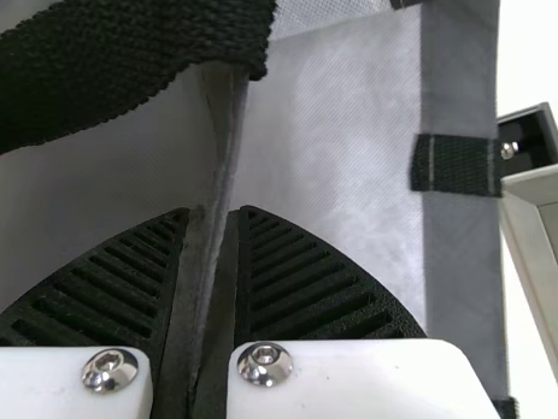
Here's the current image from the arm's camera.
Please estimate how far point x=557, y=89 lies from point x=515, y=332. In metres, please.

Just about 0.276 meters.

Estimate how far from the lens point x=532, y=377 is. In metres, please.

Point x=532, y=377 sits about 0.565 meters away.

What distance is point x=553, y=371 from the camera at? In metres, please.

Its depth is about 0.556 meters.

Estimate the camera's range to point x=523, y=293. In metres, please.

Looks like 0.546 meters.

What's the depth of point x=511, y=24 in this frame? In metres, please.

0.526 meters.

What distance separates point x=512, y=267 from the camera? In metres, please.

Maybe 0.544 meters.

